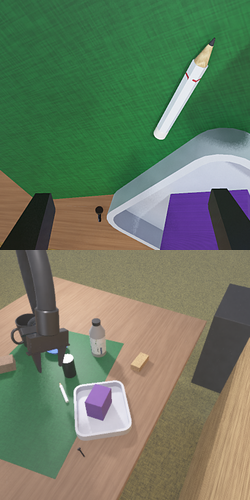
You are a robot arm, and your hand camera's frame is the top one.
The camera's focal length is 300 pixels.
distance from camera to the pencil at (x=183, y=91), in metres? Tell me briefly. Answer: The camera sees the pencil at (x=183, y=91) at a depth of 0.190 m.
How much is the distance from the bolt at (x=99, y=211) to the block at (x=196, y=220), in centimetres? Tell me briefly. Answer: Between the bolt at (x=99, y=211) and the block at (x=196, y=220), the distance is 13.7 cm.
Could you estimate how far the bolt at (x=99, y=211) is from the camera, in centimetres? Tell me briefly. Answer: The z-distance from the camera to the bolt at (x=99, y=211) is 35.5 cm.
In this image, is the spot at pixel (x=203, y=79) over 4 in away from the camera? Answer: yep
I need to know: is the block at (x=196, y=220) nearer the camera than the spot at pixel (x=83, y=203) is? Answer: yep
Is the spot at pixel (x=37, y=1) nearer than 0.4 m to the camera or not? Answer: yep
